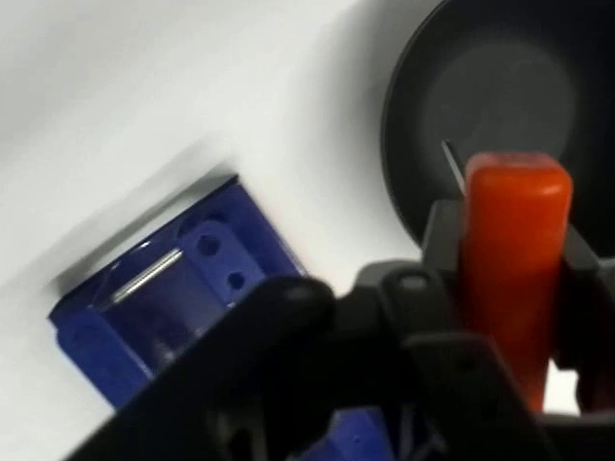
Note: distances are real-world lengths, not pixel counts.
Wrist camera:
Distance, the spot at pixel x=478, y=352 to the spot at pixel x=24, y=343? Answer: 417 millimeters
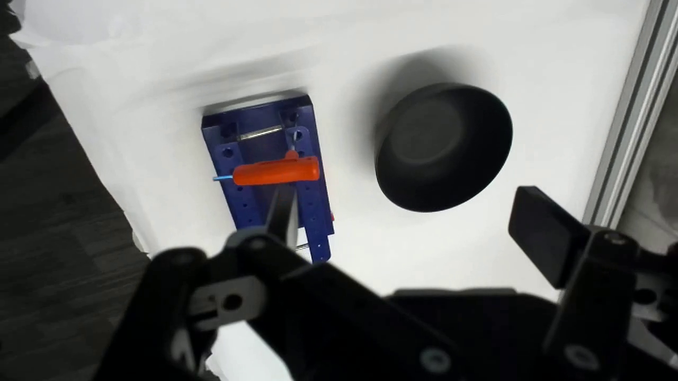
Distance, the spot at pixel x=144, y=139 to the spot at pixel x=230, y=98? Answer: 112 millimeters
